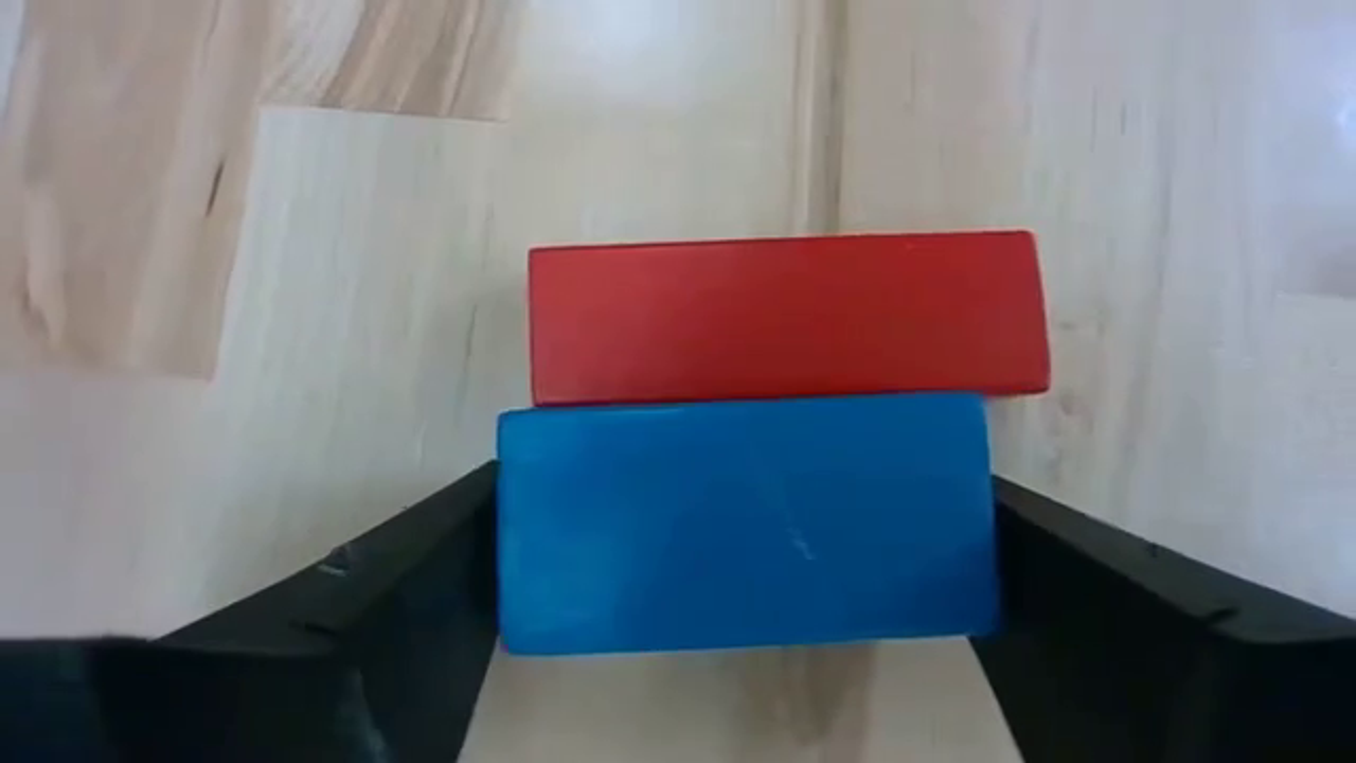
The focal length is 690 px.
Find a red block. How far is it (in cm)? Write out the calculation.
Pixel: (789, 316)
Edges: (528, 323), (1045, 311)
Size in pixels = sqrt((1045 - 528)**2 + (323 - 311)**2) = 517 px
Physical size ~ 7.5 cm
Depth = focal length * physical size / size in pixels = 690 * 7.5 / 517 = 10.0 cm
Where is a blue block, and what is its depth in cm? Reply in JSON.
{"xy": [746, 520], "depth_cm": 8.3}
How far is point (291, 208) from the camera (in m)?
0.115
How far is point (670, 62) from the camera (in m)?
0.120
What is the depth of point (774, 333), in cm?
9.7
